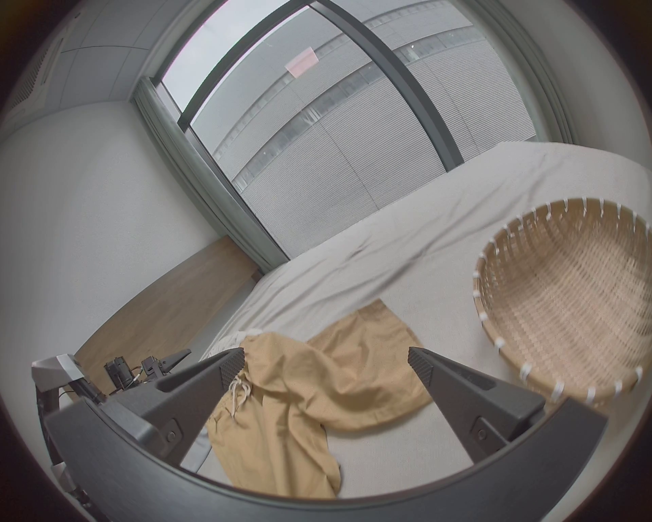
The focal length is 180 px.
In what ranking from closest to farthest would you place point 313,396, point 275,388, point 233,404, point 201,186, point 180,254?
point 313,396
point 275,388
point 233,404
point 180,254
point 201,186

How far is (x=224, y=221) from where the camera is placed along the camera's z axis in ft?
4.124

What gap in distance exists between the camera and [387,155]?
956mm

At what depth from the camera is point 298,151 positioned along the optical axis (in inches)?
41.87

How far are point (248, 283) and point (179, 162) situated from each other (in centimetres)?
117.3

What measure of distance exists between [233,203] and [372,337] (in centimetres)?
131.8

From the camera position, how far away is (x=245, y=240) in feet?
4.332

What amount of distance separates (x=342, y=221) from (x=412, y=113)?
0.838 meters

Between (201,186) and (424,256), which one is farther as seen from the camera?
(201,186)

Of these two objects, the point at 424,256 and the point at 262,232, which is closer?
the point at 424,256

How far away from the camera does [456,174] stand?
0.671 metres

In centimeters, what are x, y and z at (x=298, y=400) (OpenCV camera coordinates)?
(-4.3, 22.1, 23.4)

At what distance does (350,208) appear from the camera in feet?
3.807

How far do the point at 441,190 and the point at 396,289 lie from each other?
57.1cm

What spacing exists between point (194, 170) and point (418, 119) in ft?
5.243

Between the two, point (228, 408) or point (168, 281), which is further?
point (168, 281)

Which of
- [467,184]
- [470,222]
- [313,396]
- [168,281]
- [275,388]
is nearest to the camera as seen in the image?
[313,396]

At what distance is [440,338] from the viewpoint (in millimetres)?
210

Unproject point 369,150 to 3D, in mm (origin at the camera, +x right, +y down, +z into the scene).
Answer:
(277, -693, 966)

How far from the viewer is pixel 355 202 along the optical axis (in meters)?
1.134

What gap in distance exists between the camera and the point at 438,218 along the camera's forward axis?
47.2cm

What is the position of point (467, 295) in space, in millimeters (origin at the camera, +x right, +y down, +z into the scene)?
(225, 53, 229)

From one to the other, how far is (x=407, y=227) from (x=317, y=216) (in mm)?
787
